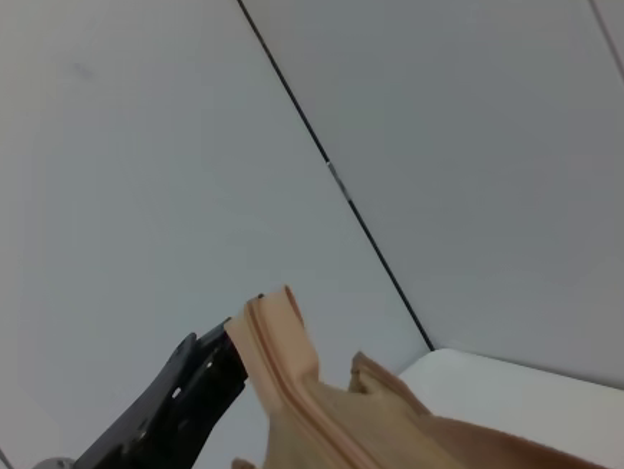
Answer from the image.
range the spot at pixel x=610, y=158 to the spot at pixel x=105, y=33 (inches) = 18.2
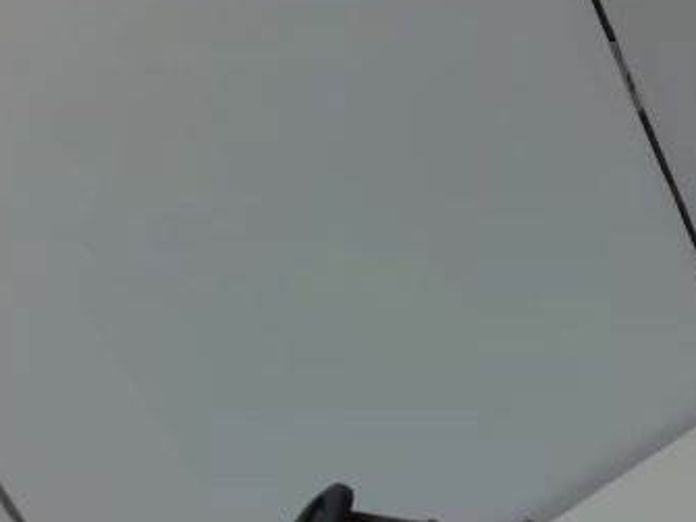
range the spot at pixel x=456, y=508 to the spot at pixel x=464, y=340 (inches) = 3.9
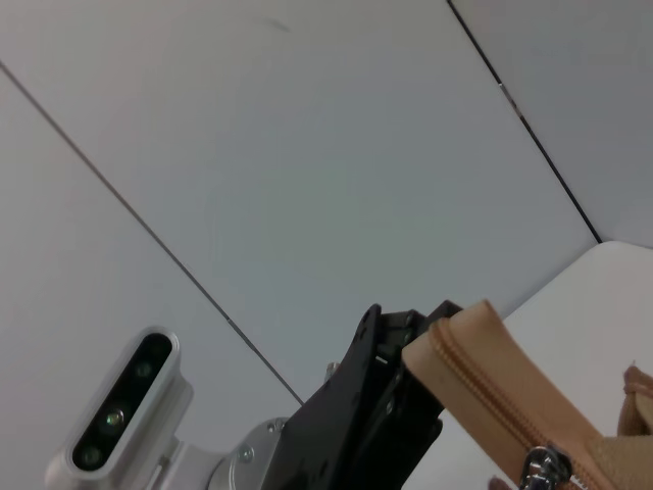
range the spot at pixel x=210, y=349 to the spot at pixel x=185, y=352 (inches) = 1.1
